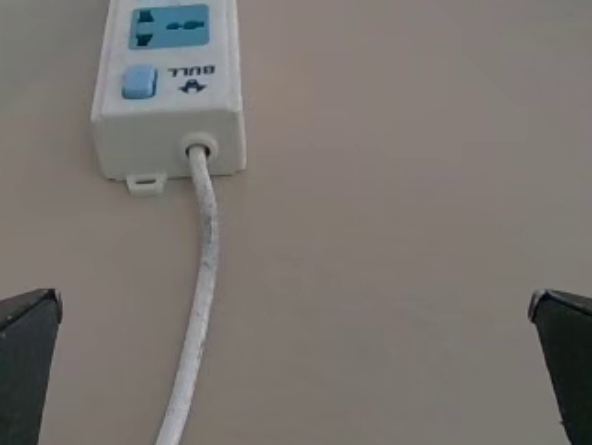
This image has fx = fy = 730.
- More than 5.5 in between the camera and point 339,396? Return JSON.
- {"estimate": true}
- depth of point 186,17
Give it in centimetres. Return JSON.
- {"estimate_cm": 29.5}
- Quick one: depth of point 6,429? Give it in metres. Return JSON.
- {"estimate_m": 0.076}
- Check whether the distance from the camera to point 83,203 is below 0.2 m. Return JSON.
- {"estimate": false}
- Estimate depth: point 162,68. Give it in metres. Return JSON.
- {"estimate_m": 0.273}
